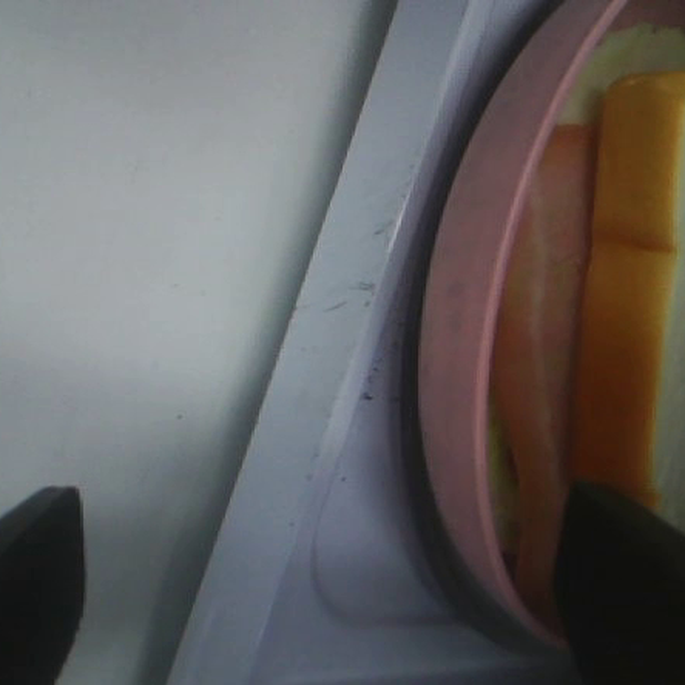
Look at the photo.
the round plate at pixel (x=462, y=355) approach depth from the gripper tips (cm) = 5.8
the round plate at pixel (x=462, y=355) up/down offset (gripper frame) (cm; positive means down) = -0.8
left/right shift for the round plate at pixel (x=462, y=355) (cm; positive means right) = 3.2
